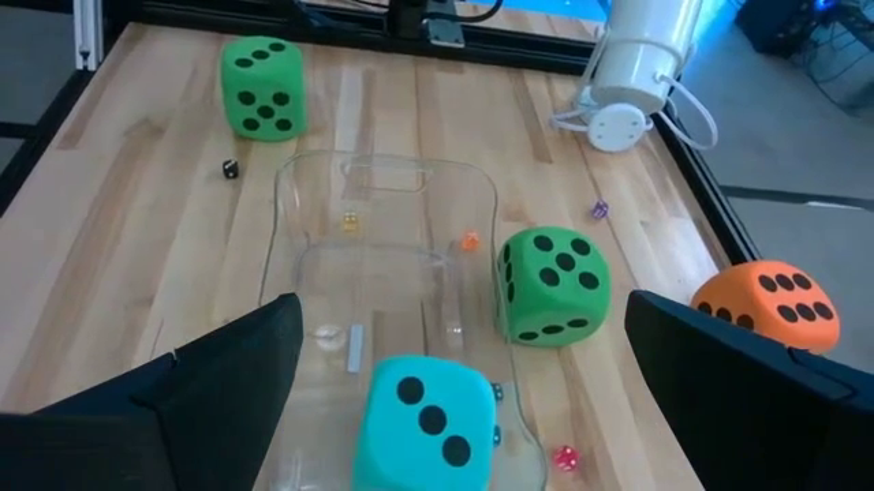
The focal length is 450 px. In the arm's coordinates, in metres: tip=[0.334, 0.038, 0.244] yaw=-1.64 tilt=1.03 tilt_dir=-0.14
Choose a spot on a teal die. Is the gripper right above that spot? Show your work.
Teal die: pixel (426, 435)
Where the gripper would land: (415, 472)
Offset right in the image ≈ 0.006 m
Offset up in the image ≈ 0.019 m
Image right, in the arm's axes = (cos(yaw), sin(yaw)) = (cos(-1.64), sin(-1.64)) = (-0.069, -0.998)
Image up, in the arm's axes = (-sin(yaw), cos(yaw)) = (0.998, -0.069)
Move = offset right × image right + offset up × image up = 0.006 × (-0.069, -0.998) + 0.019 × (0.998, -0.069) = (0.019, -0.007) m
New position = tip + move = (0.334, 0.038) + (0.019, -0.007) = (0.353, 0.031) m
Length of the move = √(0.019² + (-0.007)²) = 0.02025 m
Lined up (within 0.02 m)? 0.02025 ≥ 0.02, so no
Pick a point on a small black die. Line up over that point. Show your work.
Small black die: pixel (228, 165)
Where the gripper would land: (415, 472)
Offset right in the image ≈ -0.191 m
Offset up in the image ≈ 0.280 m
Image right, in the arm's axes = (cos(yaw), sin(yaw)) = (cos(-1.64), sin(-1.64)) = (-0.069, -0.998)
Image up, in the arm's axes = (-sin(yaw), cos(yaw)) = (0.998, -0.069)
Move = offset right × image right + offset up × image up = -0.191 × (-0.069, -0.998) + 0.280 × (0.998, -0.069) = (0.293, 0.171) m
New position = tip + move = (0.334, 0.038) + (0.293, 0.171) = (0.627, 0.209) m
Length of the move = √(0.293² + 0.171²) = 0.339 m
Lined up before moving (within 0.02 m)? 0.339 ≥ 0.02, so no
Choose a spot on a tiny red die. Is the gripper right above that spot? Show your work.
Tiny red die: pixel (566, 457)
Where the gripper would land: (415, 472)
Offset right in the image ≈ 0.120 m
Offset up in the image ≈ 0.029 m
Image right, in the arm's axes = (cos(yaw), sin(yaw)) = (cos(-1.64), sin(-1.64)) = (-0.069, -0.998)
Image up, in the arm's axes = (-sin(yaw), cos(yaw)) = (0.998, -0.069)
Move = offset right × image right + offset up × image up = 0.120 × (-0.069, -0.998) + 0.029 × (0.998, -0.069) = (0.021, -0.122) m
New position = tip + move = (0.334, 0.038) + (0.021, -0.122) = (0.355, -0.084) m
Length of the move = √(0.021² + (-0.122)²) = 0.124 m
Lined up (within 0.02 m)? 0.124 ≥ 0.02, so no
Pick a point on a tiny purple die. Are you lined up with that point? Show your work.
Tiny purple die: pixel (598, 212)
Where the gripper would land: (415, 472)
Offset right in the image ≈ 0.206 m
Offset up in the image ≈ 0.292 m
Image right, in the arm's axes = (cos(yaw), sin(yaw)) = (cos(-1.64), sin(-1.64)) = (-0.069, -0.998)
Image up, in the arm's axes = (-sin(yaw), cos(yaw)) = (0.998, -0.069)
Move = offset right × image right + offset up × image up = 0.206 × (-0.069, -0.998) + 0.292 × (0.998, -0.069) = (0.277, -0.226) m
New position = tip + move = (0.334, 0.038) + (0.277, -0.226) = (0.611, -0.188) m
Length of the move = √(0.277² + (-0.226)²) = 0.357 m
Lined up (within 0.02 m)? 0.357 ≥ 0.02, so no
